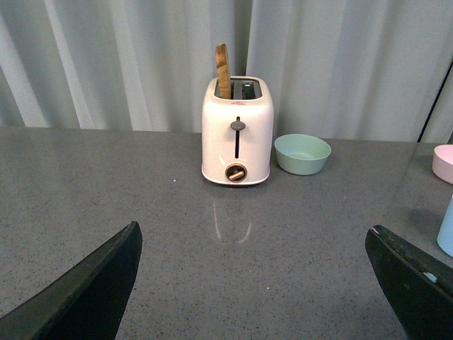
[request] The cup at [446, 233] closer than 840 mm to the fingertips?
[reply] yes
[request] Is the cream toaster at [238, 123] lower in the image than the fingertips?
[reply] No.
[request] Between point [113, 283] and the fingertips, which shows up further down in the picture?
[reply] Point [113, 283] is further down in the picture.
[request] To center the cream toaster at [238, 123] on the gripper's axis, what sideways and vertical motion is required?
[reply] Move the gripper 1.1 cm right and 8.6 cm down.
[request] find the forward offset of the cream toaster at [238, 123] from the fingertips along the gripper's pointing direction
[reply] About 35.1 cm along the axis.
